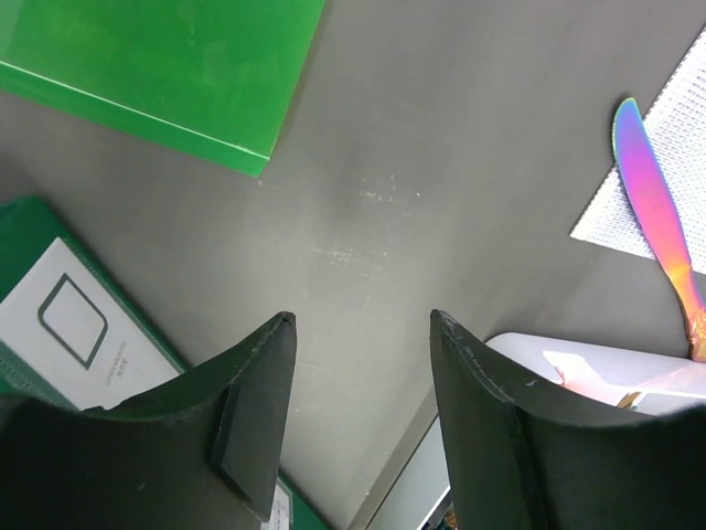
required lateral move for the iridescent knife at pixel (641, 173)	Right
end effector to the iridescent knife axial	3.2 in
